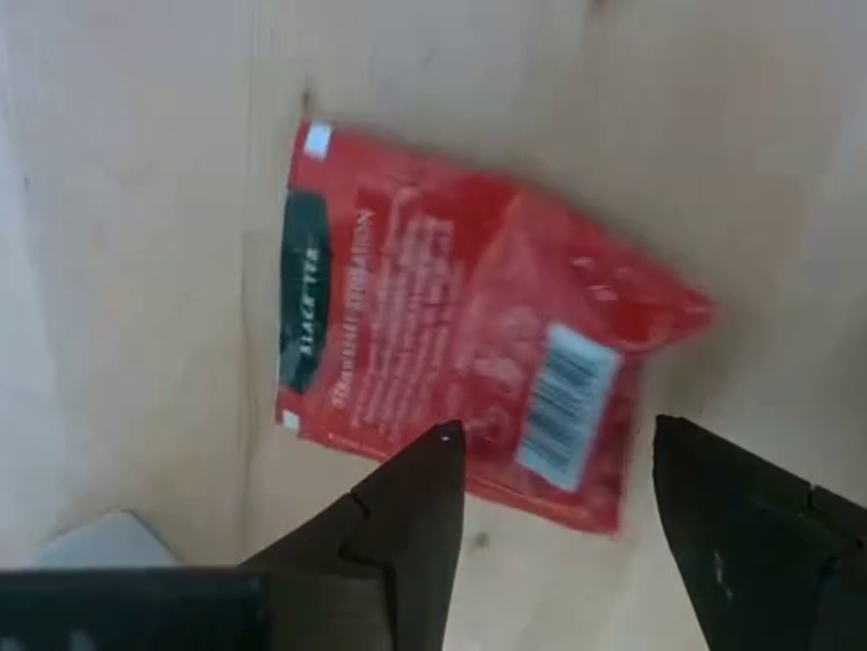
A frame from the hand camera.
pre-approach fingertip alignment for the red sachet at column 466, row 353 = Left by 1.6 centimeters, up by 1.5 centimeters
